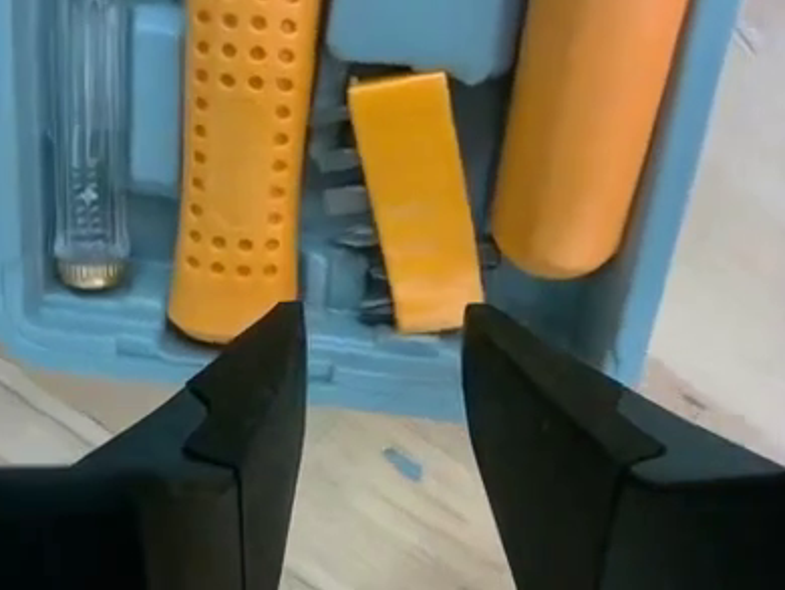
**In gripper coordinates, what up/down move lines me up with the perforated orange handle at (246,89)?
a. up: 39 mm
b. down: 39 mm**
a

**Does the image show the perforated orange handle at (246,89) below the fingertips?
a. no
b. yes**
a

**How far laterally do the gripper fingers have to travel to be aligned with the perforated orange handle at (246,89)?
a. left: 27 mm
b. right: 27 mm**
a

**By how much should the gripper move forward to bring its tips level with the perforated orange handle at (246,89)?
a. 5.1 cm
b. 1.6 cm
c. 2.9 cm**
b

